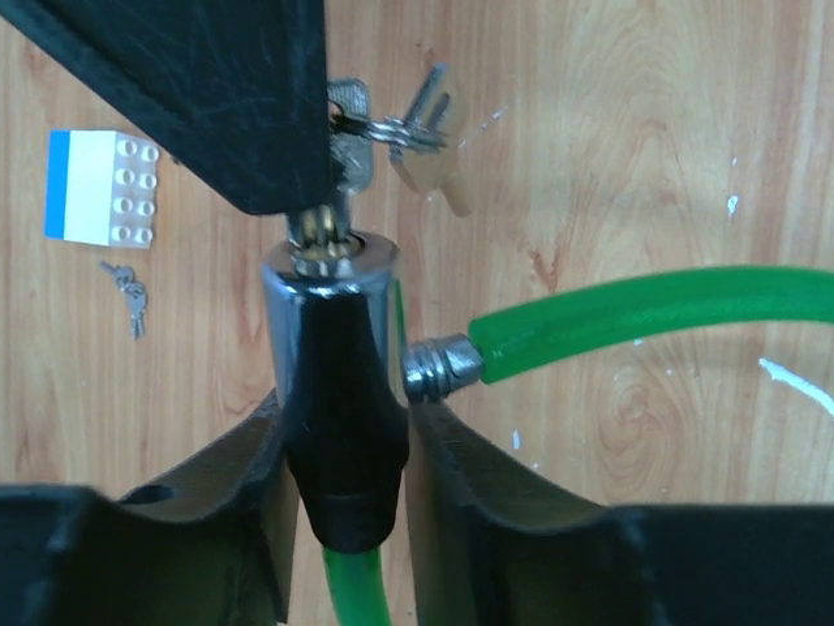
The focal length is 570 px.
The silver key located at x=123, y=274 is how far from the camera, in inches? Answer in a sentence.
From where the picture was taken, the silver key located at x=123, y=274 is about 14.0 inches away.
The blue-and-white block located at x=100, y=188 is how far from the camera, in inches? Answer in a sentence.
From where the picture was taken, the blue-and-white block located at x=100, y=188 is about 12.5 inches away.
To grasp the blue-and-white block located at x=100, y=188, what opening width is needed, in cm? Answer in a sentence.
The true width of the blue-and-white block located at x=100, y=188 is 6.5 centimetres.
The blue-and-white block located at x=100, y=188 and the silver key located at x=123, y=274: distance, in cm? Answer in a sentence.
A straight line from the blue-and-white block located at x=100, y=188 to the silver key located at x=123, y=274 would be 5.9 centimetres long.
